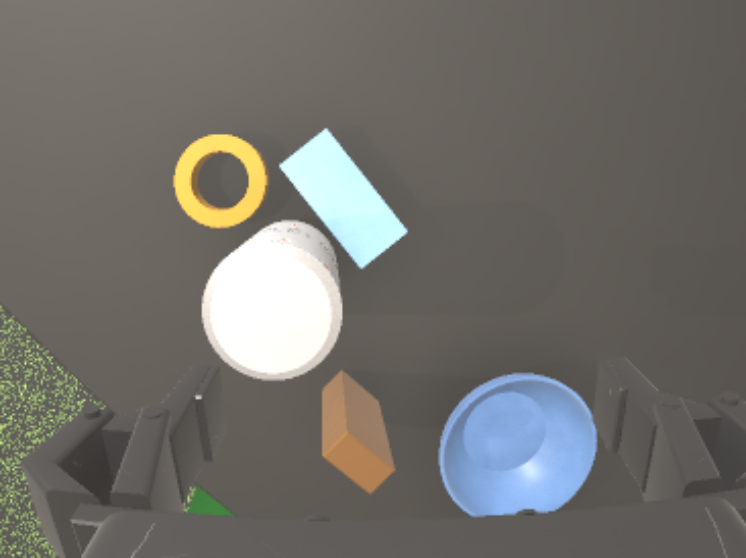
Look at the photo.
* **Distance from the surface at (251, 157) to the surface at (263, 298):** 5.1 inches
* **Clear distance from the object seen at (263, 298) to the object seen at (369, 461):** 1.6 inches
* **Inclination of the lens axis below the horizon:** 80 deg
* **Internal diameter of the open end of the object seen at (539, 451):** 3.5 inches
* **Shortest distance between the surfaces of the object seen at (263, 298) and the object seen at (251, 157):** 0.4 inches
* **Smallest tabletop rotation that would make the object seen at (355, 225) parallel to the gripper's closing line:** 53 deg
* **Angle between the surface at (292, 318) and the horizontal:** 0 deg
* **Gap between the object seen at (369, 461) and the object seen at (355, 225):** 2.5 inches
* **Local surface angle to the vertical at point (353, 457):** 89 deg
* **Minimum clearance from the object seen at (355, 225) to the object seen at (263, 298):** 0.2 inches
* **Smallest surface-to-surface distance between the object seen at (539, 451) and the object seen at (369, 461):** 1.4 inches
